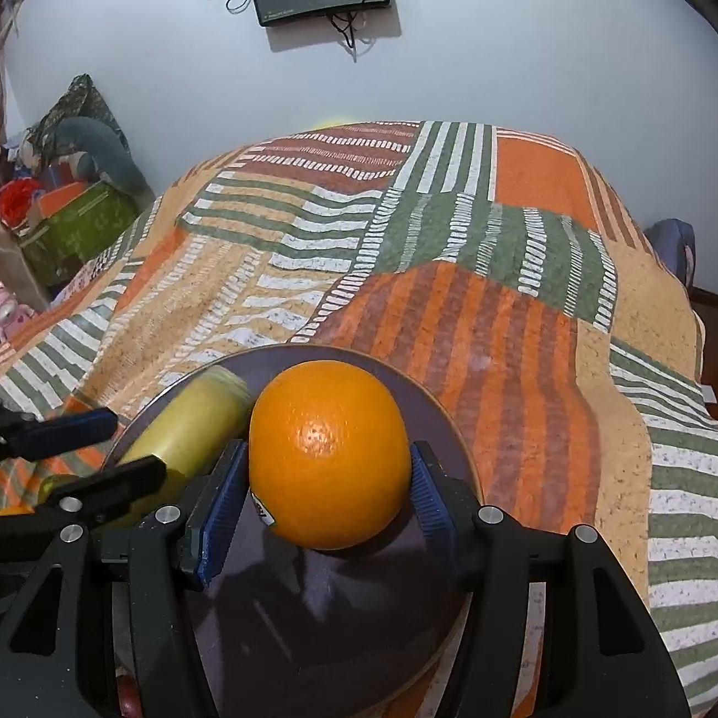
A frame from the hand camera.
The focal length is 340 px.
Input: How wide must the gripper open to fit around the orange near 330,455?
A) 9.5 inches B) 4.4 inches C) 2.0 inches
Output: C) 2.0 inches
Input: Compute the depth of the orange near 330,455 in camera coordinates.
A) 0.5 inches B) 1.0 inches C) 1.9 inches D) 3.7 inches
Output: D) 3.7 inches
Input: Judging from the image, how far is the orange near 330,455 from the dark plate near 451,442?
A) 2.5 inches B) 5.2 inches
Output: A) 2.5 inches
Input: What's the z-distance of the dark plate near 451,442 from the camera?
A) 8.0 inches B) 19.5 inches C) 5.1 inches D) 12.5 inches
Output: C) 5.1 inches
